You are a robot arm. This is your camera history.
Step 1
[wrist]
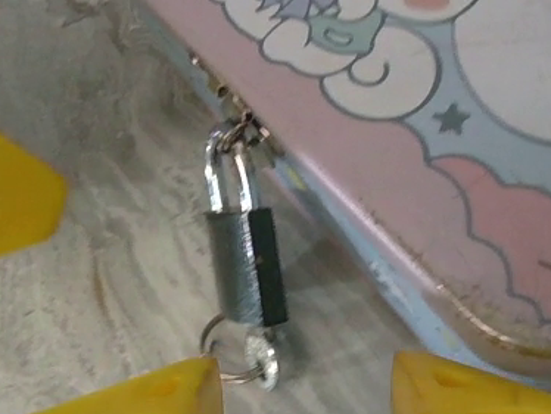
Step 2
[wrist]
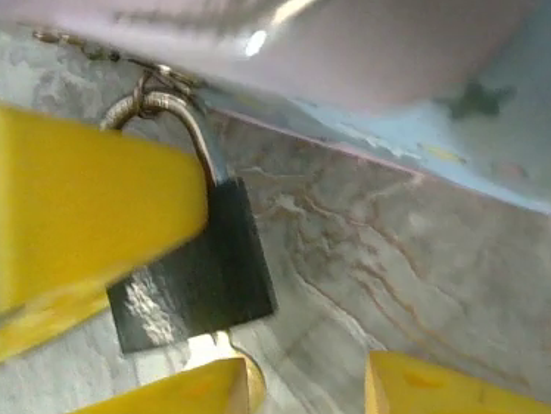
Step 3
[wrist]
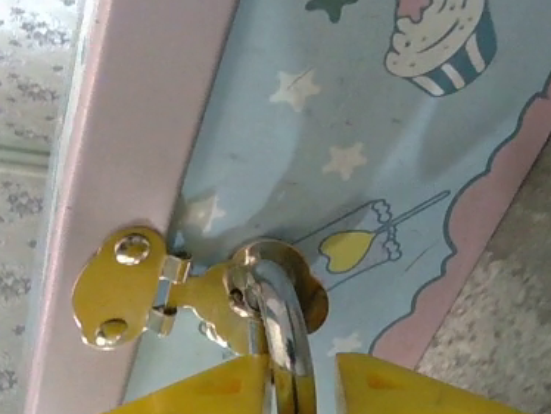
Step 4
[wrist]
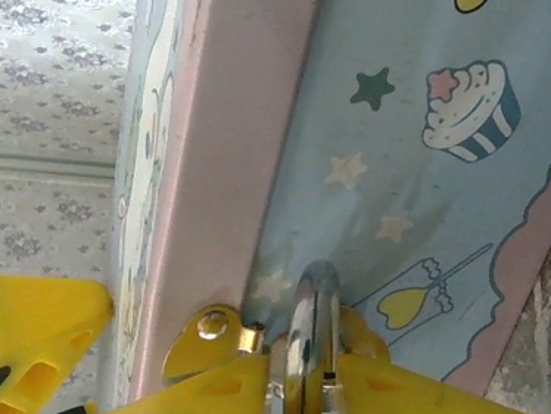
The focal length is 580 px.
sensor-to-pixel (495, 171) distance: 9.8cm.
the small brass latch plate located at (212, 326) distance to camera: 10.0cm.
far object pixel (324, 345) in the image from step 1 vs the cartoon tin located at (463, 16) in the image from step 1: Pixel (324, 345) in the image from step 1.
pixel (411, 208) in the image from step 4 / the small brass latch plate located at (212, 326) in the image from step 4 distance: 4.0cm.
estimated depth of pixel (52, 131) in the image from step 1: 21.8cm.
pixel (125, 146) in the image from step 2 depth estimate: 9.2cm.
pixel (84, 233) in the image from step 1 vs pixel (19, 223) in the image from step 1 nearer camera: Pixel (19, 223) in the image from step 1.
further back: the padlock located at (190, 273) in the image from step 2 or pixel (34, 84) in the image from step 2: Pixel (34, 84) in the image from step 2.
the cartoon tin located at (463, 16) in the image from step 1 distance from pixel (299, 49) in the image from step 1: 3.1cm.
